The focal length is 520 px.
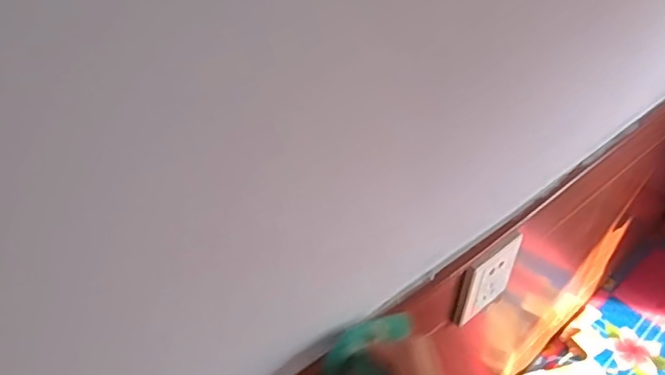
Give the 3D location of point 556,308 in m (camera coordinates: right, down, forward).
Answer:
(0.464, 0.251, 1.087)

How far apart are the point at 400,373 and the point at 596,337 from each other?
2.768 ft

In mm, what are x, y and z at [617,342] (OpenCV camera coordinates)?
(565, 308, 1041)

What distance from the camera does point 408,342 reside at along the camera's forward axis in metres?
0.374

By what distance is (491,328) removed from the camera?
103.9 centimetres

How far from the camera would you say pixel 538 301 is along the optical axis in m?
1.101

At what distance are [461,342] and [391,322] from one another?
645 millimetres

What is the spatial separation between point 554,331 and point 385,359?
2.614 ft

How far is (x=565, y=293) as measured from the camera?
1.093 m

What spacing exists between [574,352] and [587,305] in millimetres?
134

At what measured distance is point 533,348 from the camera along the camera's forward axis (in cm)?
97.6

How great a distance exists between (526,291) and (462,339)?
0.229 meters

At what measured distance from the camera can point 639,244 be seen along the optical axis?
47.02 inches

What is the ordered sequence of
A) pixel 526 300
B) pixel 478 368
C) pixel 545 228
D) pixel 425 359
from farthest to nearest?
pixel 545 228, pixel 526 300, pixel 478 368, pixel 425 359

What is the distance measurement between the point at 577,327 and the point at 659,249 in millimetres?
336

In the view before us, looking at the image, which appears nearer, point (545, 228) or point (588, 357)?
point (588, 357)

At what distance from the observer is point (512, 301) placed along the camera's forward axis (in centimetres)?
110.4

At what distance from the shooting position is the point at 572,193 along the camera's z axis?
1171 millimetres

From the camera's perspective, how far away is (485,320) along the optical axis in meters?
1.045

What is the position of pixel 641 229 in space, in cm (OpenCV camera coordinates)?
(70.4, 9.6, 119.4)

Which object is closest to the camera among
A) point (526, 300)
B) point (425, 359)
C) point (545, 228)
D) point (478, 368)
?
point (425, 359)

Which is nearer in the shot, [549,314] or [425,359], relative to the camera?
[425,359]

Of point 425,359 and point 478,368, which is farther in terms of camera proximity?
point 478,368
